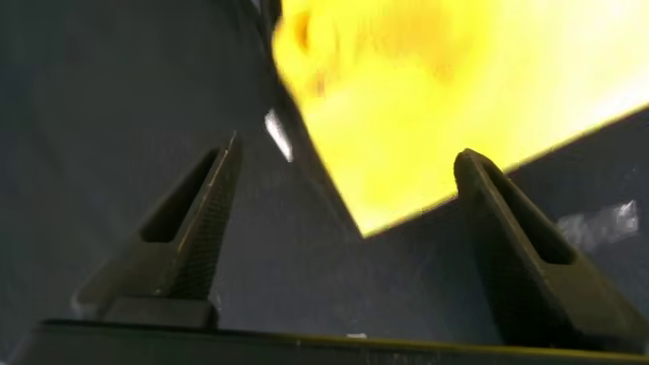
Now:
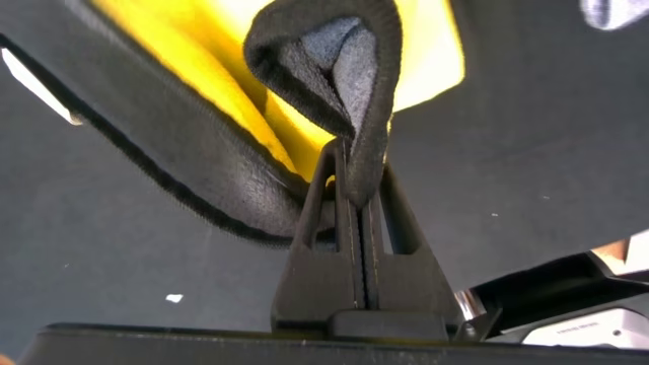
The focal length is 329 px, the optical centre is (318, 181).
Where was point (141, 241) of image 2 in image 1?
[343, 252]
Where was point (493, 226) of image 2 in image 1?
out of view
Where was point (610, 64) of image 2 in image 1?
out of view
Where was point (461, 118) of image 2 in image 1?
out of view
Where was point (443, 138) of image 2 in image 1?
out of view
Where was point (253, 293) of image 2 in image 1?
[473, 319]
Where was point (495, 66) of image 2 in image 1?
out of view
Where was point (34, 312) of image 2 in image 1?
out of view
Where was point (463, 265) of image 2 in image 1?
out of view
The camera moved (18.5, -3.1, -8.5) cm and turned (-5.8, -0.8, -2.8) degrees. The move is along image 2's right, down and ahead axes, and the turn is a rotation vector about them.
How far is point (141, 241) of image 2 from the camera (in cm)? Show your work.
Match in image 1: (343, 252)
Lens distortion: small
With the camera's turn undone = (343, 252) rotated by (5.8, 0.8, 2.8) degrees = (345, 219)
Parallax in x = 345 - 141 = 204 px
Pixels from centre = 345 - 318 = 27 px
Depth = (focal length * move right - pixels from centre * move ahead) / parallax = (329 * 18.5 - 27 * (-8.5)) / 204 = (6086.5 - (-229.5)) / 204 = 6316 / 204 = 31.0 cm
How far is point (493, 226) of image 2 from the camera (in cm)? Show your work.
Match in image 1: out of view, so can't triangulate
Estimated depth: about 30.0 cm
